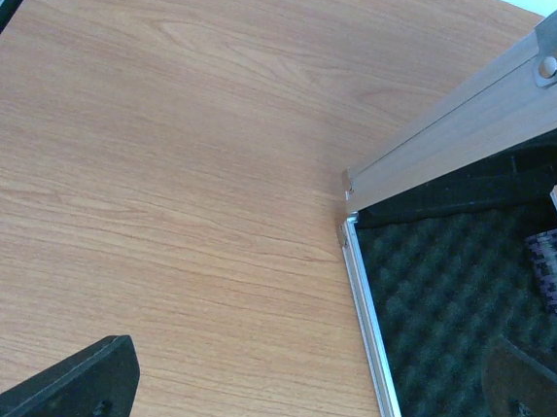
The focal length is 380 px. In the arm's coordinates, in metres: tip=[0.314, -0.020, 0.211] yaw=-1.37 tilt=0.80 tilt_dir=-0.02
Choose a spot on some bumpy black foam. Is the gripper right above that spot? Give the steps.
Bumpy black foam: at (452, 283)
Where the gripper would land: (250, 358)
Gap right in the image ≈ 0.161 m
Gap up in the image ≈ 0.058 m
Image right, in the arm's axes = (cos(yaw), sin(yaw)) = (cos(-1.37), sin(-1.37)) = (0.199, -0.980)
Image up, in the arm's axes = (-sin(yaw), cos(yaw)) = (0.980, 0.199)
Move = gap right × image right + gap up × image up = 0.161 × (0.199, -0.980) + 0.058 × (0.980, 0.199) = (0.089, -0.146) m
Target = tip + move = (0.314, -0.020) + (0.089, -0.146) = (0.403, -0.166) m
Length of the move = √(0.089² + (-0.146)²) = 0.171 m
Lined up (within 0.02 m)? 0.171 ≥ 0.02, so no
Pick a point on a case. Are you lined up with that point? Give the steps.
Case: at (448, 206)
Where the gripper would land: (250, 358)
Gap right in the image ≈ 0.150 m
Gap up in the image ≈ 0.116 m
Image right, in the arm's axes = (cos(yaw), sin(yaw)) = (cos(-1.37), sin(-1.37)) = (0.199, -0.980)
Image up, in the arm's axes = (-sin(yaw), cos(yaw)) = (0.980, 0.199)
Move = gap right × image right + gap up × image up = 0.150 × (0.199, -0.980) + 0.116 × (0.980, 0.199) = (0.144, -0.124) m
Target = tip + move = (0.314, -0.020) + (0.144, -0.124) = (0.458, -0.144) m
Length of the move = √(0.144² + (-0.124)²) = 0.190 m
Lined up (within 0.02 m)? 0.190 ≥ 0.02, so no
